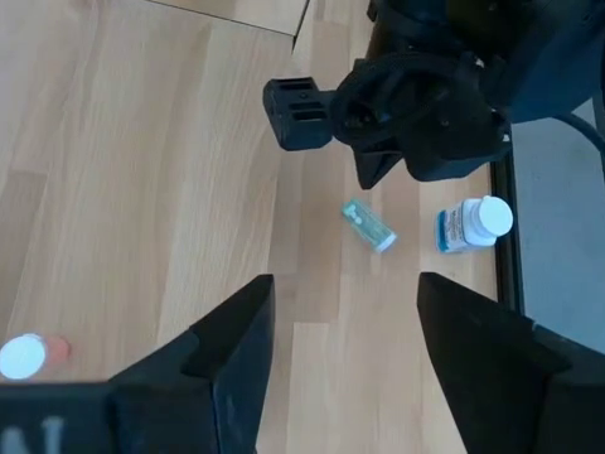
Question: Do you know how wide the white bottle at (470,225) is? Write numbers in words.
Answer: two inches

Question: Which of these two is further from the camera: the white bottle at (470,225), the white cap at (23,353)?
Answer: the white bottle

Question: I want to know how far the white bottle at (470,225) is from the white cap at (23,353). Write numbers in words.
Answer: fifteen inches

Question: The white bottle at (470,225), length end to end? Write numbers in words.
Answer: three inches

